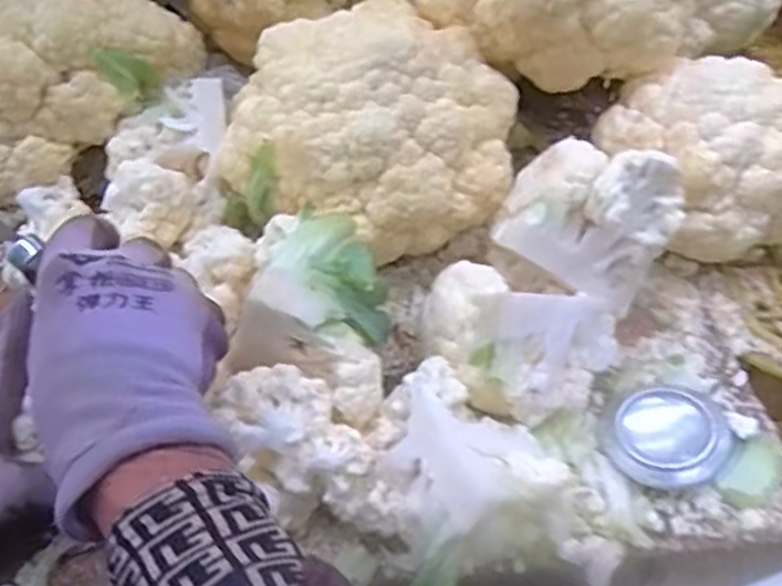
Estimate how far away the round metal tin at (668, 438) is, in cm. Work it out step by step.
Opposite edges: (602, 439), (735, 439)
Physical size ≈ 7.3 cm
Size in pixels = 735 - 602 = 133 px
Focal length ≈ 750 px
Distance = focal length · physical size / size in pixels = 750 · 7.3 / 133 = 41.2 cm
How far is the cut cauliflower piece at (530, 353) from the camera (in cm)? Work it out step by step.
Opposite edges: (424, 304), (611, 361)
Physical size ≈ 10.7 cm
Size in pixels = √((611 - 424)² + (361 - 304)²) = 195 px
Distance = focal length · physical size / size in pixels = 750 · 10.7 / 195 = 41.2 cm
